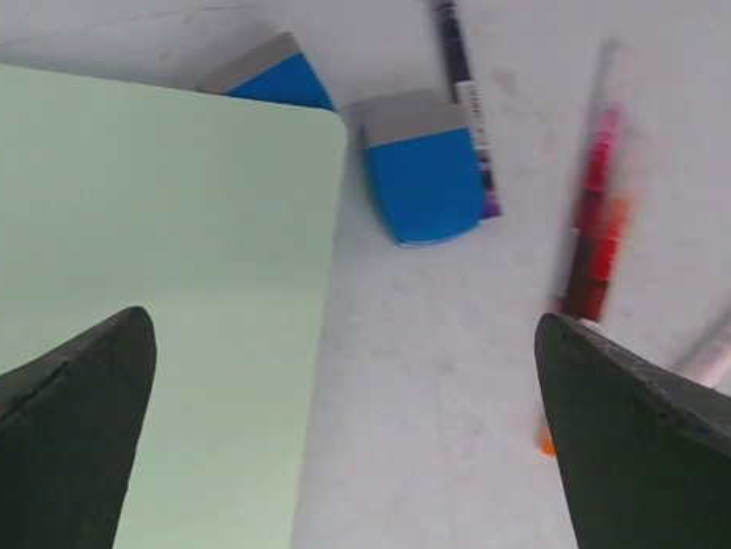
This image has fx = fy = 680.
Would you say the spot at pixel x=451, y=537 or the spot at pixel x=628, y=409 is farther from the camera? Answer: The spot at pixel x=451, y=537.
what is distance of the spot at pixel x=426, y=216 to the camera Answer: 266 millimeters.
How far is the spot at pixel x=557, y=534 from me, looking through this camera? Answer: 287 millimeters.
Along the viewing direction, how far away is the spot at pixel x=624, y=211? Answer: 295 millimeters.
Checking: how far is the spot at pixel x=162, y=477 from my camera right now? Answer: 265 millimeters.
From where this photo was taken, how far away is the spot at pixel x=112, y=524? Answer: 123 millimeters.
